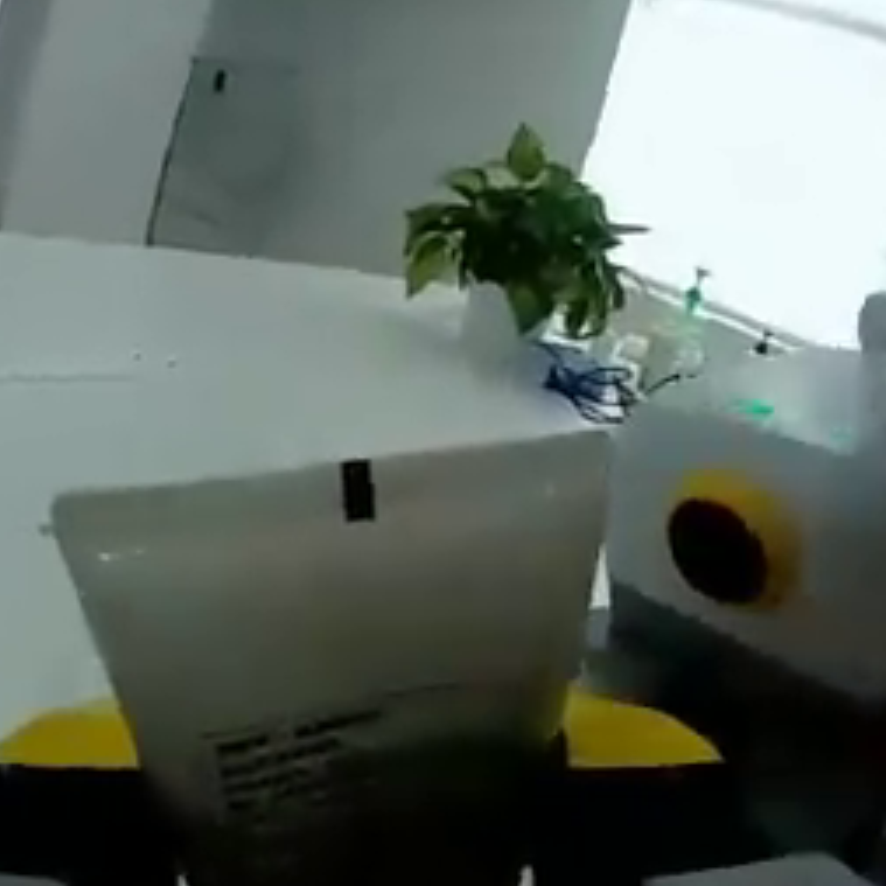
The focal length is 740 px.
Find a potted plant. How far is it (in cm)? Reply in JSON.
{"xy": [527, 236], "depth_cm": 109.5}
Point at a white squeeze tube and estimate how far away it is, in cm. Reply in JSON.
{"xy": [341, 646], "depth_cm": 6.9}
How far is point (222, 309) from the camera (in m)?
1.03
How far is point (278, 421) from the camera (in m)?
0.68
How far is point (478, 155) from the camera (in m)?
2.83
